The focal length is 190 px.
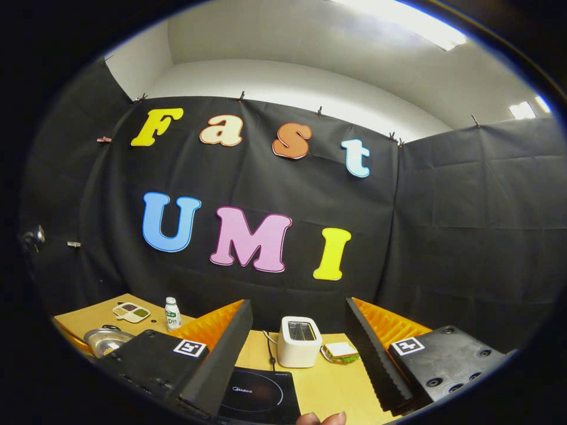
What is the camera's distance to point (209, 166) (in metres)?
0.927

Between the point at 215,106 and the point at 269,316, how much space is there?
4.758 ft

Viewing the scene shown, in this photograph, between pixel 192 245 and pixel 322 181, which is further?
pixel 322 181

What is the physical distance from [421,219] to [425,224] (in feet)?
0.145

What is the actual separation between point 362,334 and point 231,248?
0.877 m

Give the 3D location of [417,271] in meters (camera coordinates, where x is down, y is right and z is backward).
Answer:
(0.361, 0.719, -0.793)

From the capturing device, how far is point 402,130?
1497 millimetres

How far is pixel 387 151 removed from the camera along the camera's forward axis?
1.165 m

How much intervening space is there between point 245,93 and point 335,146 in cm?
83.3

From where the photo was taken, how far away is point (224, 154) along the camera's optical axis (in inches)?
37.62

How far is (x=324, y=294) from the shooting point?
92.0 cm

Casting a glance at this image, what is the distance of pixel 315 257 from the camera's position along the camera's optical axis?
3.088 feet

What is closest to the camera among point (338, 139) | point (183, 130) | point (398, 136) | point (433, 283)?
point (433, 283)

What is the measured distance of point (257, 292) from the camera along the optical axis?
34.73 inches

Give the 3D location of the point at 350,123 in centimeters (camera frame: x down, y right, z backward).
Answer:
(-73.9, 47.0, -116.8)

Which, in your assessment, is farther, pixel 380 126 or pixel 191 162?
pixel 380 126

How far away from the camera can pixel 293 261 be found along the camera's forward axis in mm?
925

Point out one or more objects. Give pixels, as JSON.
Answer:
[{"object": "pot", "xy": [105, 339]}, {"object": "cooktop", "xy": [258, 395]}]
